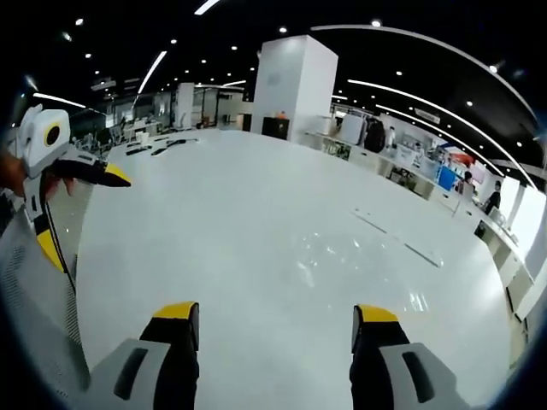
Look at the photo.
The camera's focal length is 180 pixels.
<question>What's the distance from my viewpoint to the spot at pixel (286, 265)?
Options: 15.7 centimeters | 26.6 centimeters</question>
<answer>26.6 centimeters</answer>
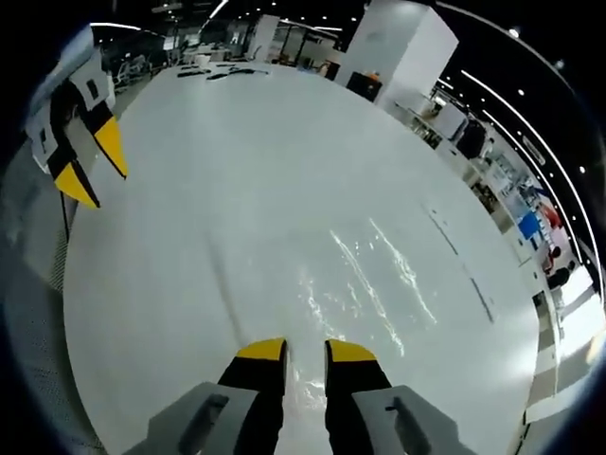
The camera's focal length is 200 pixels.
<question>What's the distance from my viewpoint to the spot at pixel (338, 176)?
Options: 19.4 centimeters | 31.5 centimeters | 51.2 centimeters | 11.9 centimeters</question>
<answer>31.5 centimeters</answer>
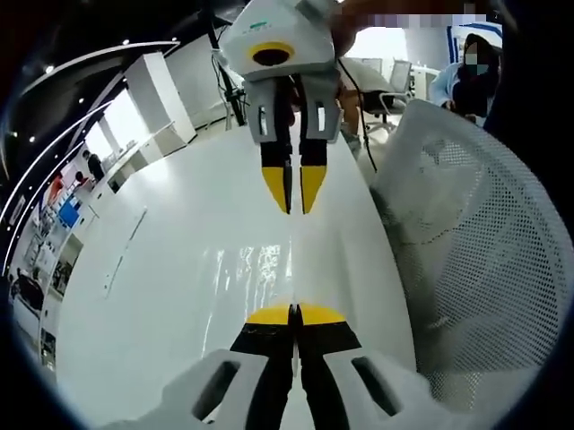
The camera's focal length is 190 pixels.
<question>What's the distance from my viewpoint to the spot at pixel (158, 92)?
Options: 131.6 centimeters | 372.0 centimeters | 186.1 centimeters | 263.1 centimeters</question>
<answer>263.1 centimeters</answer>
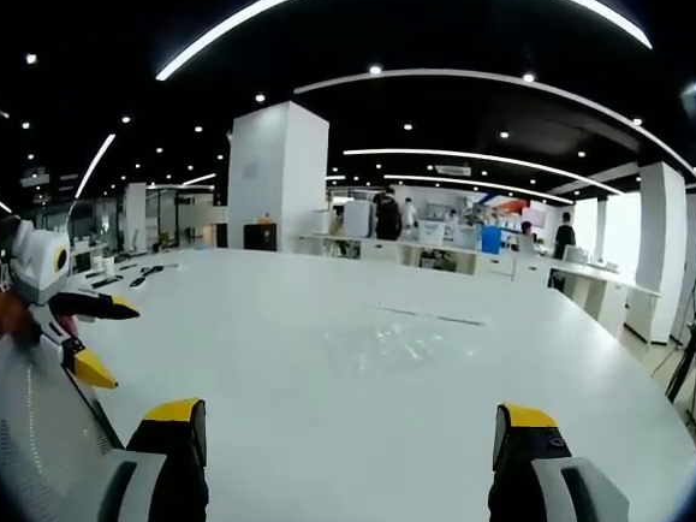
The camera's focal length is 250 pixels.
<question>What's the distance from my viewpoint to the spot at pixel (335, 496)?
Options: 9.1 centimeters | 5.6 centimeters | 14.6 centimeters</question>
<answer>14.6 centimeters</answer>
